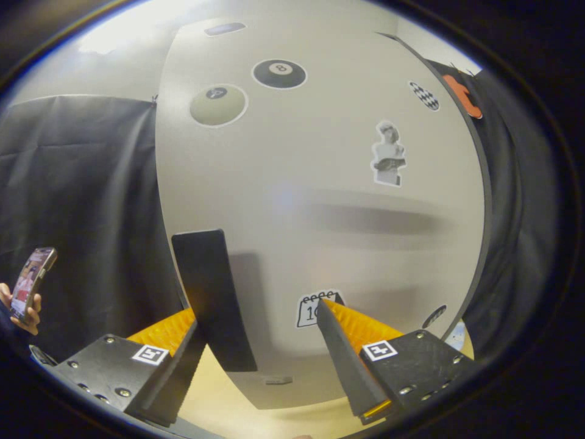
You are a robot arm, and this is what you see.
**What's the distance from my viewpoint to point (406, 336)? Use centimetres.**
7.8

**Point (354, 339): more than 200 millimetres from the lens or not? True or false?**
False.

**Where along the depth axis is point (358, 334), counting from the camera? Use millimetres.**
98

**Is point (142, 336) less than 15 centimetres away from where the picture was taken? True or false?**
True.

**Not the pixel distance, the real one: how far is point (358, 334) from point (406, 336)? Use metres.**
0.032

